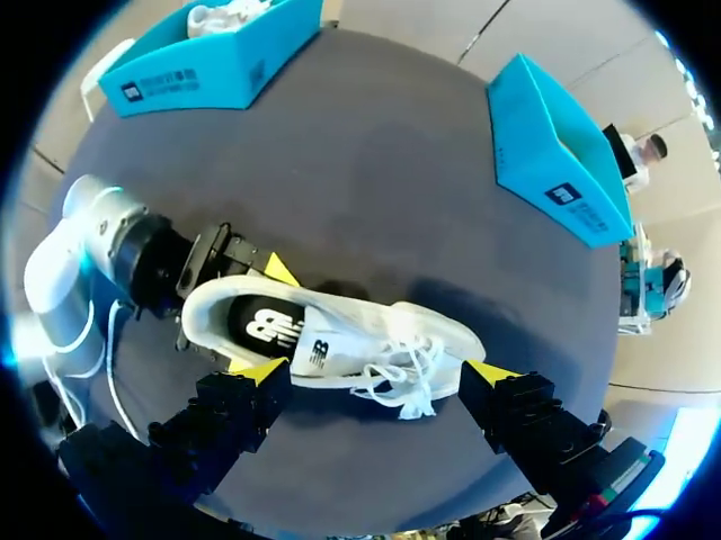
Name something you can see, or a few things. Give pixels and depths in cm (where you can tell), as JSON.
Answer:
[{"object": "shoe", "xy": [338, 336], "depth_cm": 15.5}, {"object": "laces", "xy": [406, 378]}, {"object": "dark insole", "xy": [265, 326], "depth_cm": 19.6}]

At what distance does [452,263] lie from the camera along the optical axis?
0.29m

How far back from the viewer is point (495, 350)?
30.2cm

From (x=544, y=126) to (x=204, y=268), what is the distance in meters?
0.45

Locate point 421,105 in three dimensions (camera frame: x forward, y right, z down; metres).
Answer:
(0.317, 0.077, -0.289)

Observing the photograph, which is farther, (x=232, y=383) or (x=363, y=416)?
(x=363, y=416)

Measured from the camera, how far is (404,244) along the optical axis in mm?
281

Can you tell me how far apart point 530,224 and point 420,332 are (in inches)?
12.23

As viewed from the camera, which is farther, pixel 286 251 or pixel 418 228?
pixel 418 228

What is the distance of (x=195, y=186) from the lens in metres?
0.22

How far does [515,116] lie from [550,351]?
0.42 m

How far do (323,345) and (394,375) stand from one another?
2.52 inches

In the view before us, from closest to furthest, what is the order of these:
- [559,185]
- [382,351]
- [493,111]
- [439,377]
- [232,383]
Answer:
[232,383] → [382,351] → [439,377] → [559,185] → [493,111]

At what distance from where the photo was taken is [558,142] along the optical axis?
0.657 ft

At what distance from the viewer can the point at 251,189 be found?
0.24 metres

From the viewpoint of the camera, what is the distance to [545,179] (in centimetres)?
27.4

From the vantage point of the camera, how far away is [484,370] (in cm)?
9.6

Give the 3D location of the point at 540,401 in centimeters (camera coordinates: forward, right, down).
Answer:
(6.5, 6.2, 4.7)
